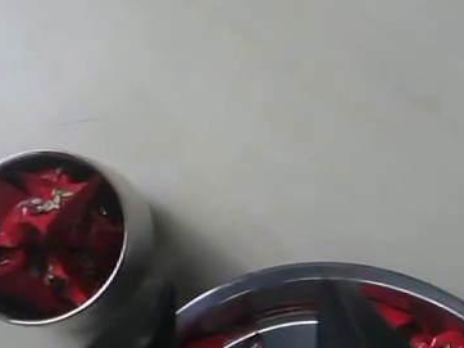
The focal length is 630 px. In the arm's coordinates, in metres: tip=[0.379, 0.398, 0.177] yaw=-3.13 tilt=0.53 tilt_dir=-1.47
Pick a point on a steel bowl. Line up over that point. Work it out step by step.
Steel bowl: pixel (268, 304)
Going straight down, the gripper lands at: (259, 293)
Error right in the image: about 0.004 m
Error up in the image: about -0.005 m
Image right, in the arm's axes = (cos(yaw), sin(yaw)) = (cos(-3.13), sin(-3.13)) = (-1.000, -0.012)
Image up, in the arm's axes = (-sin(yaw), cos(yaw)) = (0.012, -1.000)
Move = error right * image right + error up * image up = 0.004 * (-1.000, -0.012) + (-0.005) * (0.012, -1.000) = (-0.004, 0.005) m
New position = tip + move = (0.379, 0.398) + (-0.004, 0.005) = (0.375, 0.403) m
Length of the move = sqrt((-0.004)^2 + 0.005^2) = 0.006 m
Lined up before the move (within 0.02 m)? 0.006 < 0.02, so yes
